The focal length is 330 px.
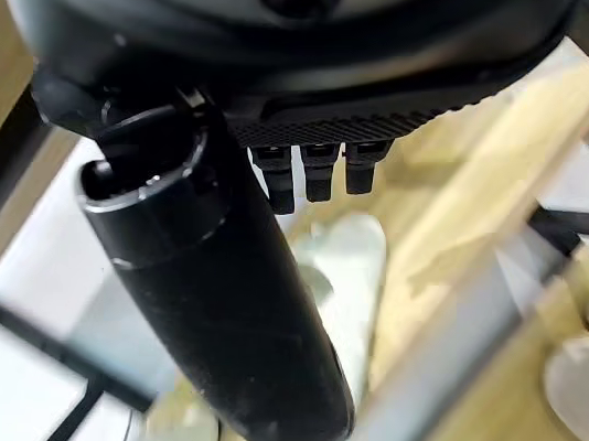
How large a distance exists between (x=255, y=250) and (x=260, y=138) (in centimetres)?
2.8

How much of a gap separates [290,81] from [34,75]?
41 mm

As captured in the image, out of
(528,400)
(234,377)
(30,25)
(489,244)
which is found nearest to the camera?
(30,25)

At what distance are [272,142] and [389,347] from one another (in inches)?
8.43

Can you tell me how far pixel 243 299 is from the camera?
64mm

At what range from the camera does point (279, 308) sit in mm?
70

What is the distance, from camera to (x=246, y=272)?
63 mm

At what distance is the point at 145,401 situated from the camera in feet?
1.795

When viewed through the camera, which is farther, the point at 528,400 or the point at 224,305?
the point at 528,400

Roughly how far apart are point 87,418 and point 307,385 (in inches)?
22.72

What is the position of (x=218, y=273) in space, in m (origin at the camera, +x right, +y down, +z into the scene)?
(-0.014, 0.010, 0.060)

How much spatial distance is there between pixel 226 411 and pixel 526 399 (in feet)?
1.891

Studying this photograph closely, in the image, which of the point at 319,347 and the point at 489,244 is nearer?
the point at 319,347

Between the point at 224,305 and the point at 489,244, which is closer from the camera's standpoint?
the point at 224,305

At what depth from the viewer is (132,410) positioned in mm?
530

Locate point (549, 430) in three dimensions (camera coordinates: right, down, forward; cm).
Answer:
(35.0, 28.8, 46.7)

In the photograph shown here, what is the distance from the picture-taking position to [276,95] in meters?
0.056

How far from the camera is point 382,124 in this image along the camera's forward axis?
71 mm

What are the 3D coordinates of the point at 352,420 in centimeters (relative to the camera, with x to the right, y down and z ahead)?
(1.7, 5.9, 9.8)

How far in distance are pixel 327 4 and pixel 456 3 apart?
0.016 metres

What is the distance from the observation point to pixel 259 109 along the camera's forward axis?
0.061 m

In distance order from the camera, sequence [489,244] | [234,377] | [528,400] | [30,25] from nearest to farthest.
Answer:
[30,25]
[234,377]
[489,244]
[528,400]

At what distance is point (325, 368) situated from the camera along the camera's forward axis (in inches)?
3.26
